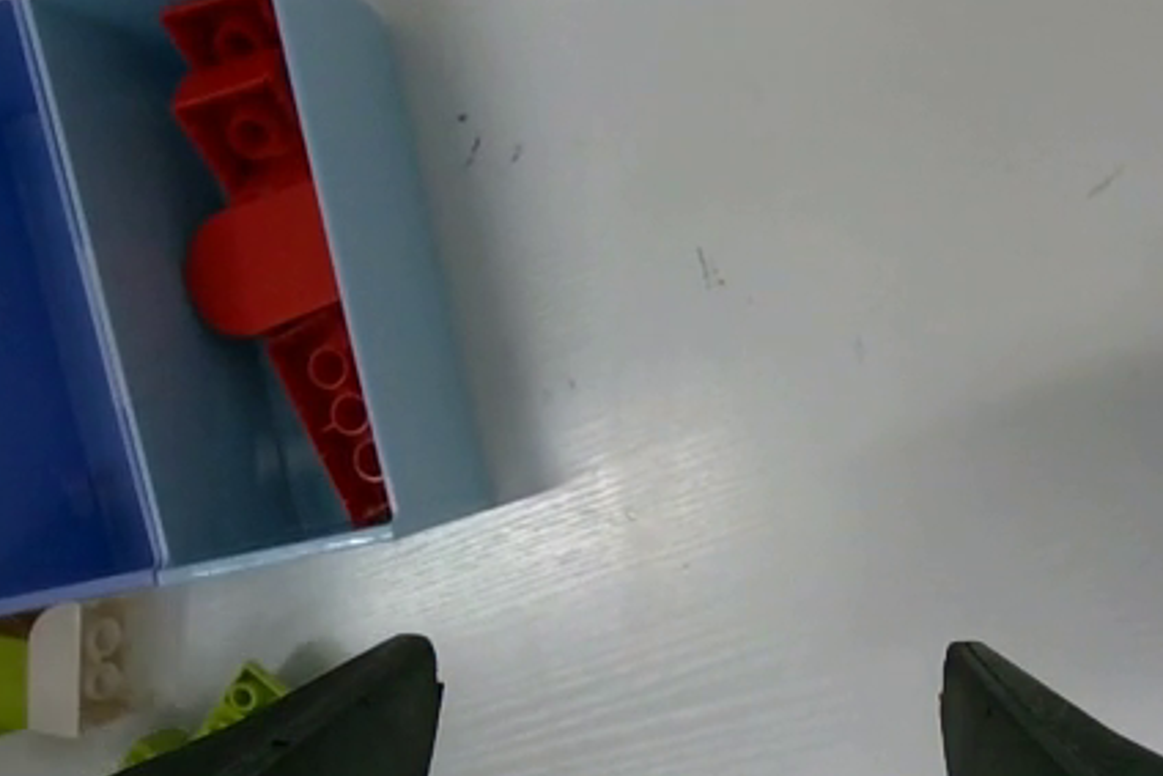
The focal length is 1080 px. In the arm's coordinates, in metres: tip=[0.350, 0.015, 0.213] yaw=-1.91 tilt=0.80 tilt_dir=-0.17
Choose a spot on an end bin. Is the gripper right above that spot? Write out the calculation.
End bin: at (113, 313)
Going straight down, the gripper lands at: (824, 531)
Offset right in the image ≈ -0.192 m
Offset up in the image ≈ 0.066 m
Image right, in the arm's axes = (cos(yaw), sin(yaw)) = (cos(-1.91), sin(-1.91)) = (-0.333, -0.943)
Image up, in the arm's axes = (-sin(yaw), cos(yaw)) = (0.943, -0.333)
Move = offset right × image right + offset up × image up = -0.192 × (-0.333, -0.943) + 0.066 × (0.943, -0.333) = (0.126, 0.159) m
Target = tip + move = (0.350, 0.015) + (0.126, 0.159) = (0.476, 0.174) m
Length of the move = √(0.126² + 0.159²) = 0.203 m
Lined up (within 0.02 m)? 0.203 ≥ 0.02, so no
